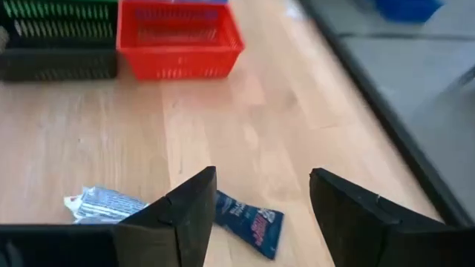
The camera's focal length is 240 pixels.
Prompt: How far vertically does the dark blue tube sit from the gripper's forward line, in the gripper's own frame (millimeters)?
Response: down by 99 millimetres

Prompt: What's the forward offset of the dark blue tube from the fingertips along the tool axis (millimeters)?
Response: around 86 millimetres

